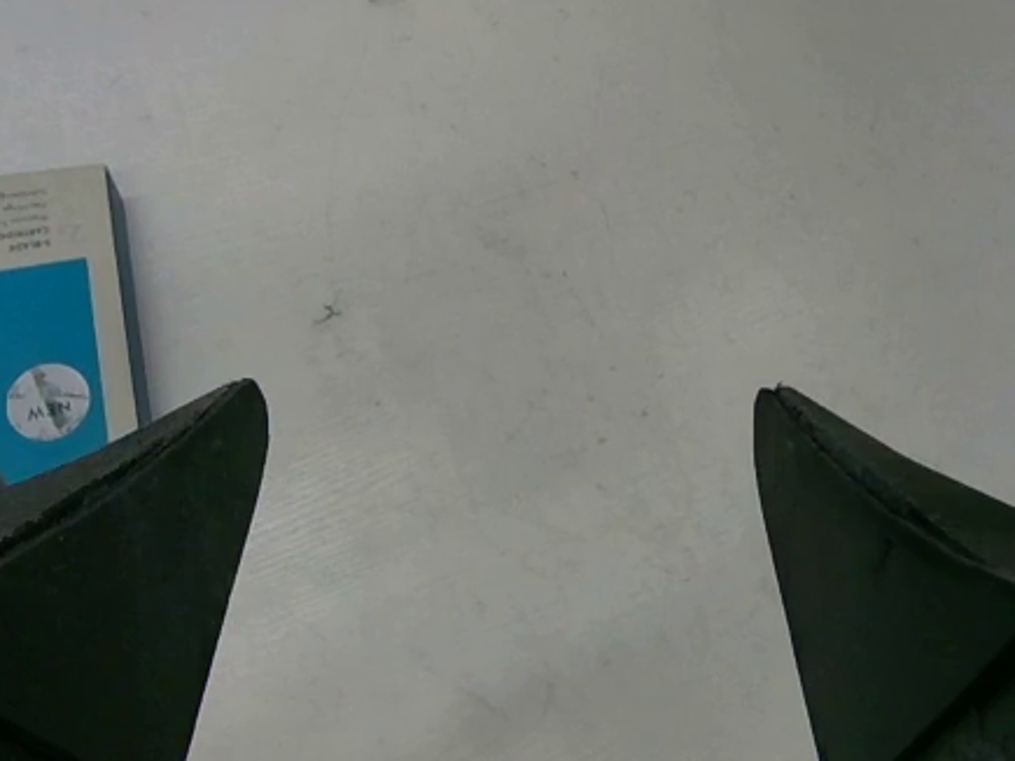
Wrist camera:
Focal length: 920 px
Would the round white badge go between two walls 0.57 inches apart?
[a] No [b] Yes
[a]
